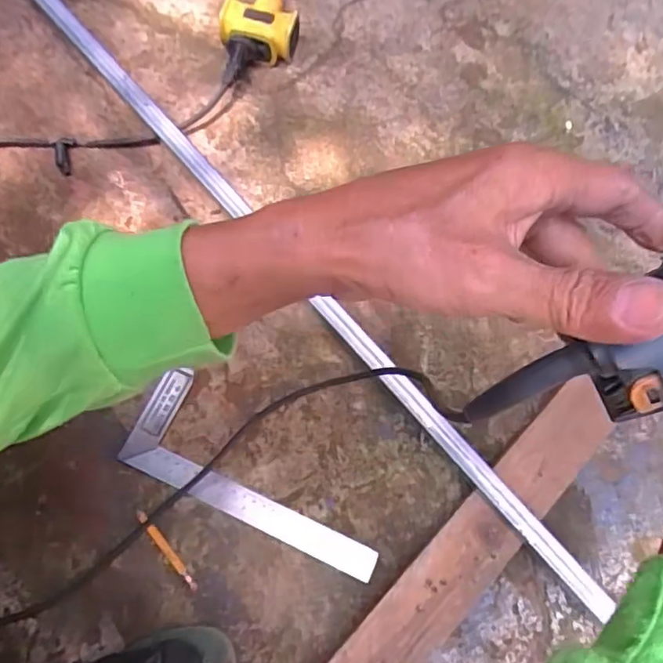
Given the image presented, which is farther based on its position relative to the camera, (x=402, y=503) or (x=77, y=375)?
(x=402, y=503)

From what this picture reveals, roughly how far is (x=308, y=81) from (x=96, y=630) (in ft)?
1.952

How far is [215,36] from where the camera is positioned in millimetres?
674

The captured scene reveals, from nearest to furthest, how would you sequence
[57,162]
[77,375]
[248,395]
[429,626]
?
[77,375] < [429,626] < [248,395] < [57,162]

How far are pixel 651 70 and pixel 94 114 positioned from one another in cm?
65.0

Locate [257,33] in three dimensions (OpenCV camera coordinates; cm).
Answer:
(-8.2, -32.9, 64.5)

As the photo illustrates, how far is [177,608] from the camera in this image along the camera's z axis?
50.7 cm

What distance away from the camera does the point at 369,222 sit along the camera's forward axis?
8.09 inches

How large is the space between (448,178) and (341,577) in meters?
0.412

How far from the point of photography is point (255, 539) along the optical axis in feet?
1.728

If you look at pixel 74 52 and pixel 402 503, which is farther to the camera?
pixel 74 52

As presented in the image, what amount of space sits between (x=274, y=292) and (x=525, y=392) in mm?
122

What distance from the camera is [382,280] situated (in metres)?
0.211

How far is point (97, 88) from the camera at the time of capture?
2.148 ft

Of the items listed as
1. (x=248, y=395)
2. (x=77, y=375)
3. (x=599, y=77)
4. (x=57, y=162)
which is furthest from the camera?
(x=599, y=77)

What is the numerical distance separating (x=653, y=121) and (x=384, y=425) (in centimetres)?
47.8

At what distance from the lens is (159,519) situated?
52.4 centimetres

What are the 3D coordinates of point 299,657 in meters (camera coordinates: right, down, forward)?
(-0.027, 0.279, 0.500)

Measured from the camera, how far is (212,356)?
26.6cm

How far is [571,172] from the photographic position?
215mm

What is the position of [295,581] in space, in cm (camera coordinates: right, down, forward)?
(-3.1, 22.1, 51.6)

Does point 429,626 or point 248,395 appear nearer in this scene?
point 429,626

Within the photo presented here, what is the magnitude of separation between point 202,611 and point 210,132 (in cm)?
48.8
